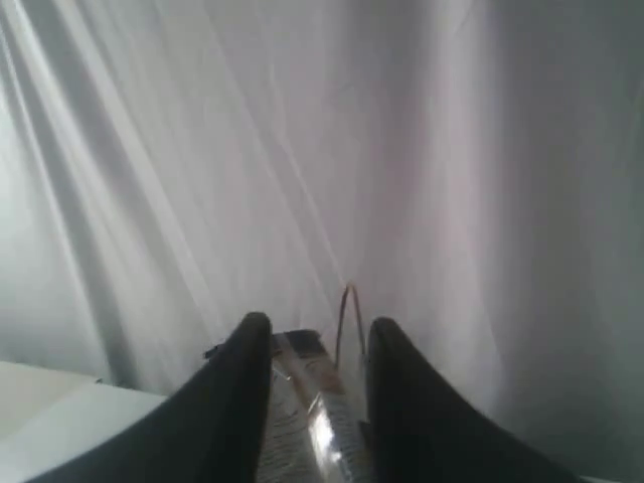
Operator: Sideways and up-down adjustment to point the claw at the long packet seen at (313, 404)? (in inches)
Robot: left: 0.1 inches / down: 5.8 inches
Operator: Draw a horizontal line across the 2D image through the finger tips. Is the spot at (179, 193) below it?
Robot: no
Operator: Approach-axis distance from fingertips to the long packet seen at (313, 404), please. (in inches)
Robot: about 6.1 inches
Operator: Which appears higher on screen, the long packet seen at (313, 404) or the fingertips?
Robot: the fingertips
